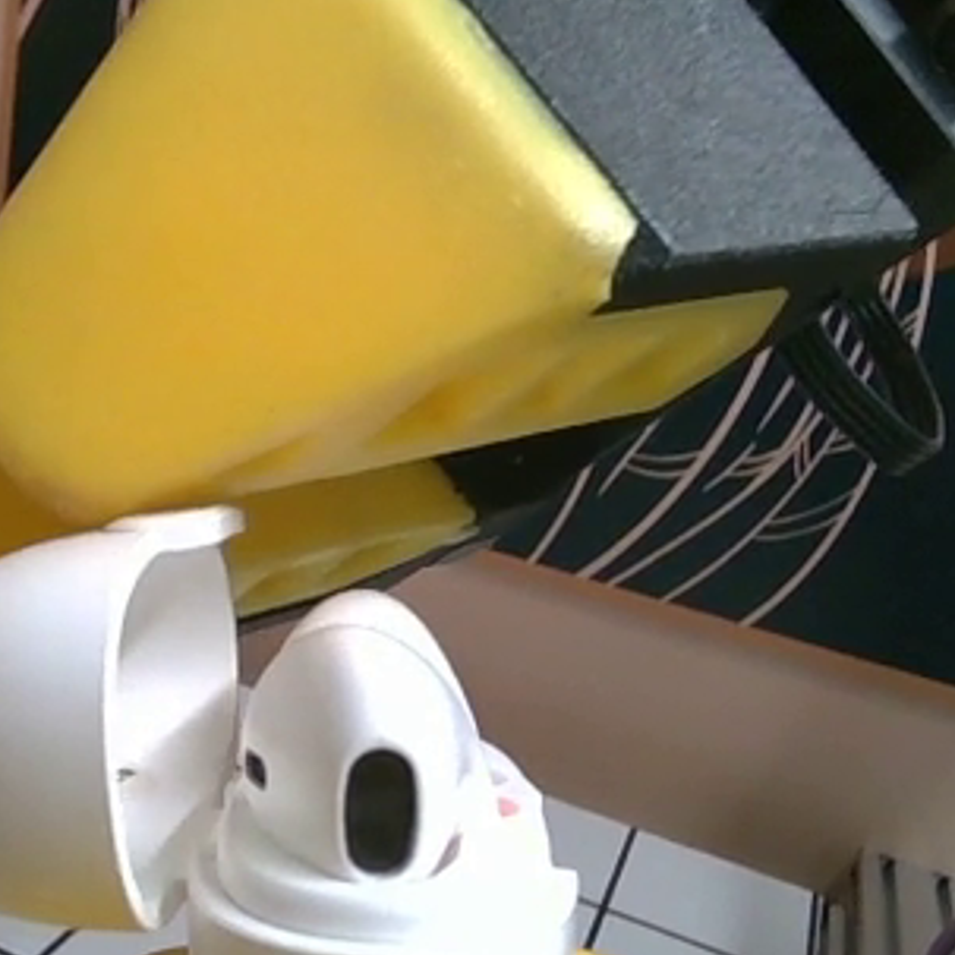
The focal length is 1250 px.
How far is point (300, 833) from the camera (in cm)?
6.1
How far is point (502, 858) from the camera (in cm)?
6.2
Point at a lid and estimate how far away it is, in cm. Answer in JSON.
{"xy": [67, 679], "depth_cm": 6.2}
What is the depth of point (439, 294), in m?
0.070
